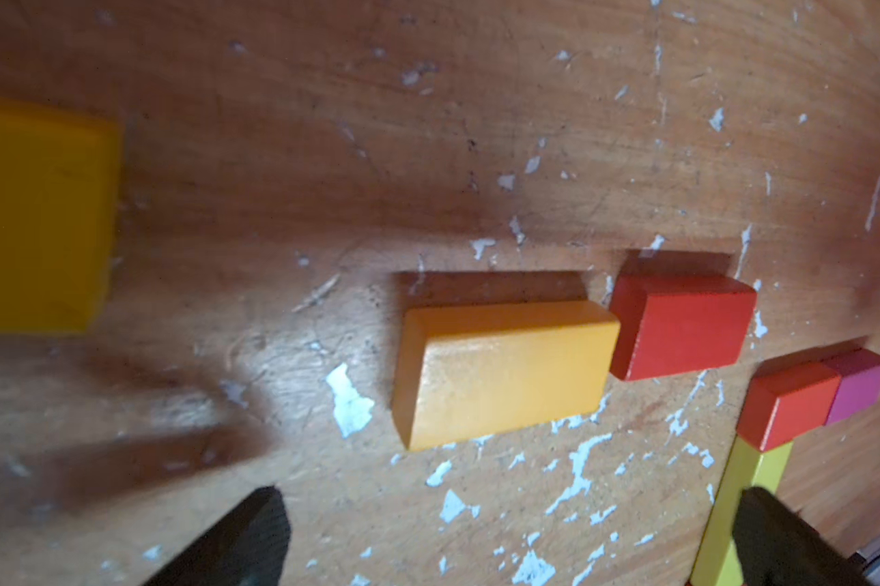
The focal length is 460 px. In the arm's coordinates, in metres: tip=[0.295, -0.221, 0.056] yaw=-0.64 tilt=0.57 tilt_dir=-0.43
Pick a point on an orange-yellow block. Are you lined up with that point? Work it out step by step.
Orange-yellow block: at (504, 375)
Where the gripper would land: (460, 441)
Error right in the image ≈ 0.013 m
Error up in the image ≈ 0.013 m
Image right, in the arm's axes = (cos(yaw), sin(yaw)) = (cos(-0.64), sin(-0.64)) = (0.802, -0.597)
Image up, in the arm's axes = (-sin(yaw), cos(yaw)) = (0.597, 0.802)
Move = error right · image right + error up · image up = 0.013 · (0.802, -0.597) + 0.013 · (0.597, 0.802) = (0.018, 0.003) m
Target = tip + move = (0.295, -0.221) + (0.018, 0.003) = (0.313, -0.218) m
Distance to move = √(0.018² + 0.003²) = 0.018 m
Lined up (within 0.02 m)? 0.018 < 0.02, so yes
